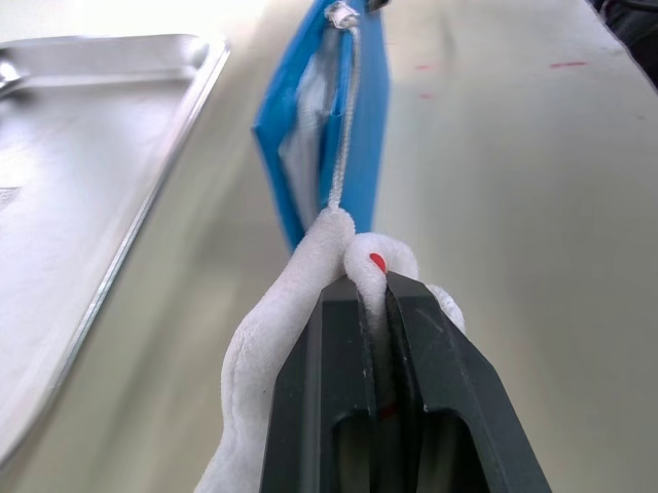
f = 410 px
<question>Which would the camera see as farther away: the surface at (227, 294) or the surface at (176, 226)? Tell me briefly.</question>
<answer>The surface at (176, 226) sits farther back.</answer>
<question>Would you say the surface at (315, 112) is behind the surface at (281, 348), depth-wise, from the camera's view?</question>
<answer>Yes.</answer>
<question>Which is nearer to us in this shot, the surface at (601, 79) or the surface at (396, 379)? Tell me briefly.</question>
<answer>The surface at (396, 379).</answer>
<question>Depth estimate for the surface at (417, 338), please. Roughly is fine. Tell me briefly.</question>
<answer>Looks like 67 millimetres.</answer>
